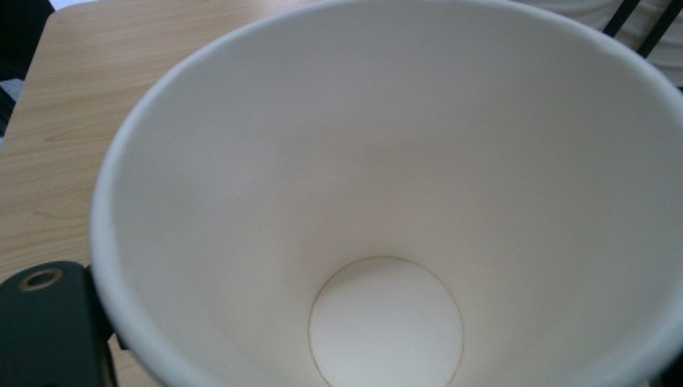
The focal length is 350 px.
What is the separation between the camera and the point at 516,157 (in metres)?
0.098

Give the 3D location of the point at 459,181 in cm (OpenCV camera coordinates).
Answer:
(3.9, -0.4, 11.5)

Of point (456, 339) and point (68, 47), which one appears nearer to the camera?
point (456, 339)

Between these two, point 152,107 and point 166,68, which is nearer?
point 152,107

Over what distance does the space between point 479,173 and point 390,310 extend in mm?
65

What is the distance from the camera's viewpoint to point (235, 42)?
3.66 inches

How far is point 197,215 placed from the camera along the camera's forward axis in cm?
8.9

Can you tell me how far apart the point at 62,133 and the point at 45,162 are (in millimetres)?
25

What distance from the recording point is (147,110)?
7.9cm

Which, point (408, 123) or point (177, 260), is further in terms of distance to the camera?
point (408, 123)

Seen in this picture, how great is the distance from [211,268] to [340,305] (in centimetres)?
6.7

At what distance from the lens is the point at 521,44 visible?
88 mm

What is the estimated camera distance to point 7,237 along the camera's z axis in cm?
18.1

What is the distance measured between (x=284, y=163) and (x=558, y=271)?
81 millimetres

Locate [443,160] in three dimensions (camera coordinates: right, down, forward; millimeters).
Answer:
(34, -11, 115)

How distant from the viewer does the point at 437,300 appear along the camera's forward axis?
0.140 m

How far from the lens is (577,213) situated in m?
0.084

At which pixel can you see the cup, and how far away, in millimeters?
(387,162), 123 millimeters
